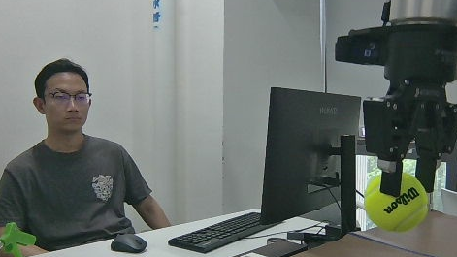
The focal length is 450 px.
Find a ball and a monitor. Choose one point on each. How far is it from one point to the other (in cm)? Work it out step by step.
Ball: pixel (399, 213), depth ≈ 46.5 cm
Monitor: pixel (312, 126), depth ≈ 115.4 cm
Offset in the image plane ≈ 11.6 cm
Depth offset = 115.4 - 46.5 = 68.9 cm
Distance = sqrt(offset in the image plane^2 + depth offset^2) = sqrt(11.6^2 + 68.9^2) = 69.9 cm
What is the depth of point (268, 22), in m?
2.607
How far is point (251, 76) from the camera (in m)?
2.530
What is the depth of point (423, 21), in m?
0.443
